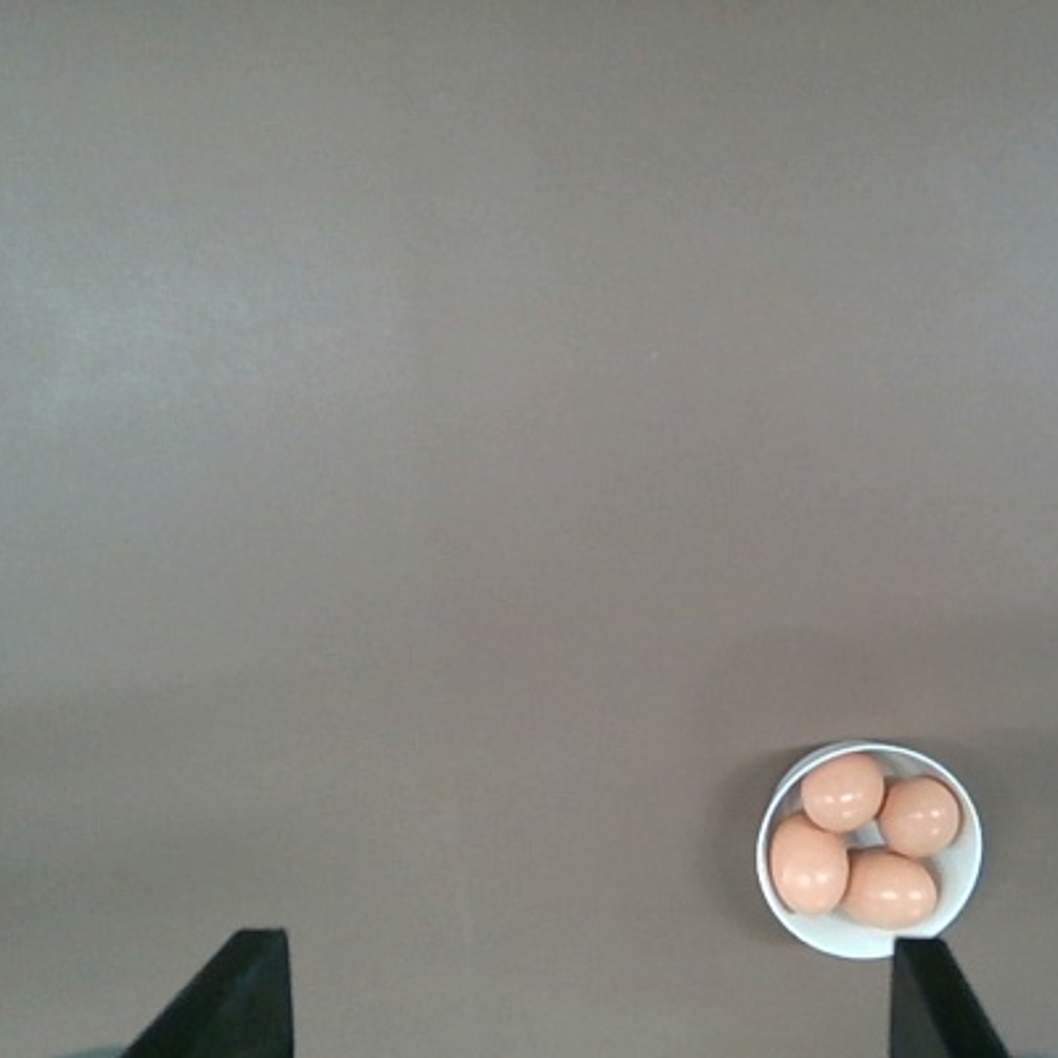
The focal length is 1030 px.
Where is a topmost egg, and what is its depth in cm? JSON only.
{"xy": [847, 786], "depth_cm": 52.6}
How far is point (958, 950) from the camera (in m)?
0.593
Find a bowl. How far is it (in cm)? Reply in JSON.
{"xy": [829, 932], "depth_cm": 54.2}
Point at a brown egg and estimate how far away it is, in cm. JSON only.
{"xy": [892, 892], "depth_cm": 53.0}
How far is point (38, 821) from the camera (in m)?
0.569
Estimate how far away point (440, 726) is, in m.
0.567
